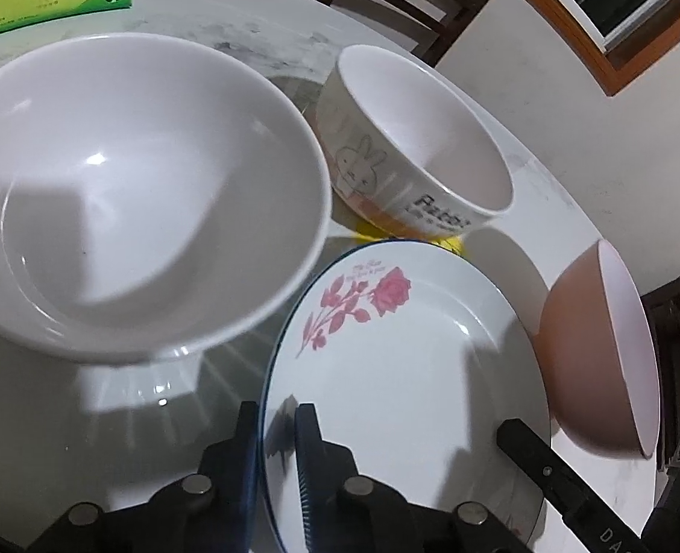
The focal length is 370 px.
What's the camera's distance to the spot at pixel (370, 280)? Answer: The range from the camera to the spot at pixel (370, 280) is 16.5 cm.
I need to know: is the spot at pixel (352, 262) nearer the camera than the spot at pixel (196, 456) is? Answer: No
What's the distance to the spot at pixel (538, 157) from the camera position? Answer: The spot at pixel (538, 157) appears at a camera distance of 110.5 cm.
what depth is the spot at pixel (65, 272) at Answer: From the viewpoint of this photo, the spot at pixel (65, 272) is 10.6 cm away.
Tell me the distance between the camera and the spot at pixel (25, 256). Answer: The range from the camera to the spot at pixel (25, 256) is 9.3 cm.
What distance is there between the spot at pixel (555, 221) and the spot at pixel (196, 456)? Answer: The actual distance between the spot at pixel (555, 221) and the spot at pixel (196, 456) is close to 46.5 cm.
